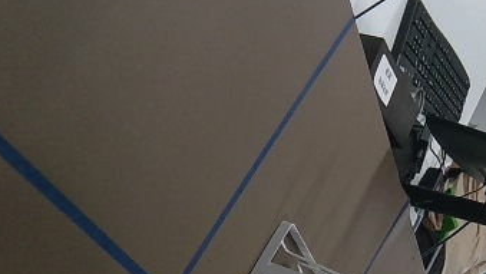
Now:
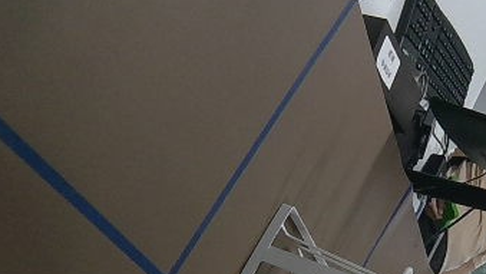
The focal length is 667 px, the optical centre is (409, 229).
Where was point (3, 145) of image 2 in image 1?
[14, 170]
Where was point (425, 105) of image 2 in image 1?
[421, 120]
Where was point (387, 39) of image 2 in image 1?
[384, 57]
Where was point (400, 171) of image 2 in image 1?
[398, 185]
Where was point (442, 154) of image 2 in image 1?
[439, 167]
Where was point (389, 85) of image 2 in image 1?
[386, 102]
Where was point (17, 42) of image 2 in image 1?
[28, 72]
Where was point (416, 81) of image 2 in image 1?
[413, 97]
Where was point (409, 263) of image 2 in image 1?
out of view
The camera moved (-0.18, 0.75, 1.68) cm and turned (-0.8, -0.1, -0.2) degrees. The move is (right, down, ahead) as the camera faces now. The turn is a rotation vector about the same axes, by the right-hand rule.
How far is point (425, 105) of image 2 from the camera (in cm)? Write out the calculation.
Match in image 1: (421, 120)
Lens distortion: small
Corrected for the turn = (421, 120) rotated by (0.8, 0.1, 0.2) degrees = (423, 110)
Shift in y = 110 − 105 = 5 px, too small to triangulate
Depth ≈ 134.1 cm
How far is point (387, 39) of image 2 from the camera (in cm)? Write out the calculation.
Match in image 1: (384, 57)
Lens distortion: small
Corrected for the turn = (384, 57) rotated by (0.8, 0.1, 0.2) degrees = (386, 47)
Shift in y = 47 − 39 = 8 px, too small to triangulate
Depth ≈ 97.1 cm
